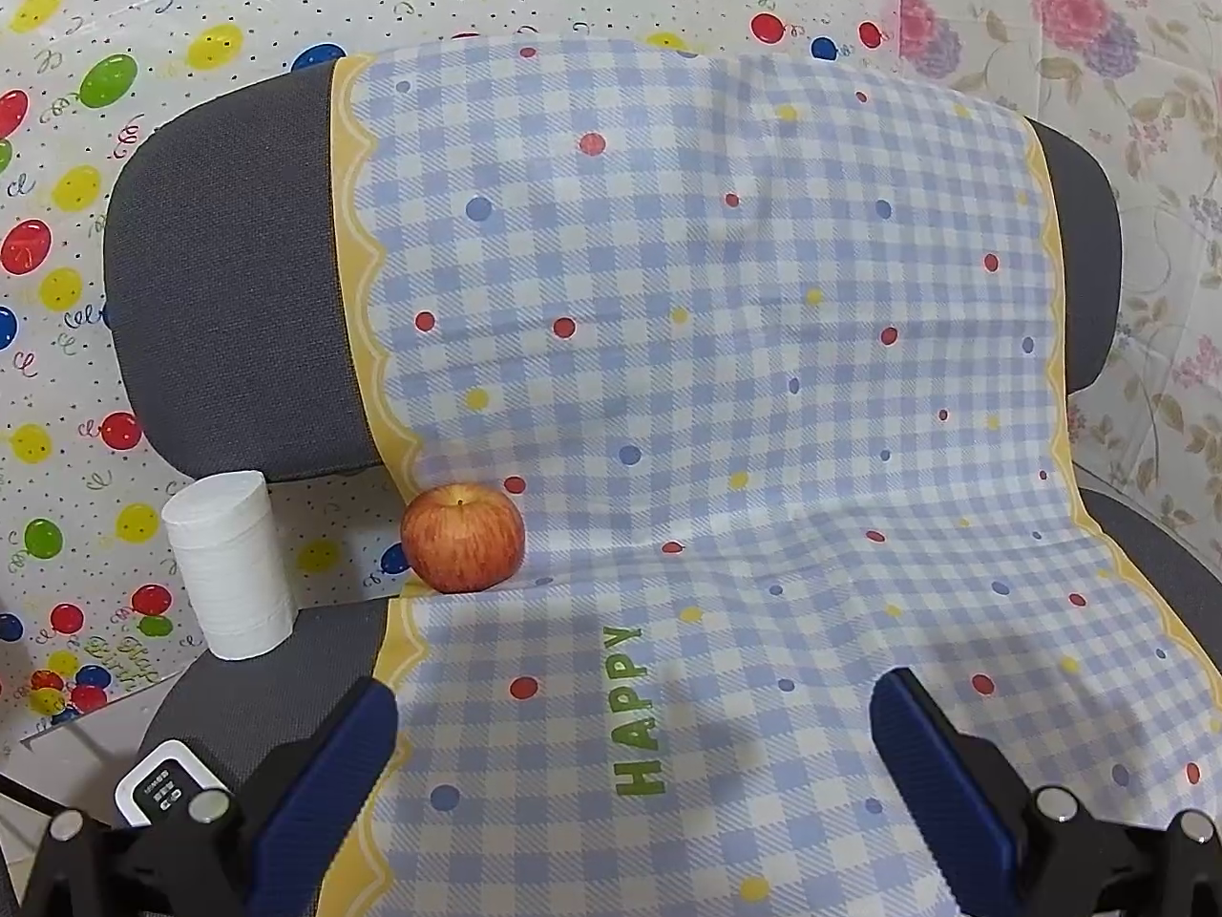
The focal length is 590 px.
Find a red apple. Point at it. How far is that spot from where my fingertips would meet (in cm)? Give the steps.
Where the fingertips would meet: at (630, 673), depth ≈ 13.1 cm
Red apple: at (461, 533), depth ≈ 35.0 cm
Ahead = object depth − fingertip depth = 35.0 − 13.1 = 21.9 cm
Right of the fingertips ≈ -10.4 cm
Down from the fingertips ≈ -2.6 cm
Straight-line distance = √(ahead² + right² + down²) = √(21.9² + (-10.4)² + (-2.6)²) = 24.4 cm
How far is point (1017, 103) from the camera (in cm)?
46.5
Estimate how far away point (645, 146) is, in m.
0.30
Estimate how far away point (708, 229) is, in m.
0.33
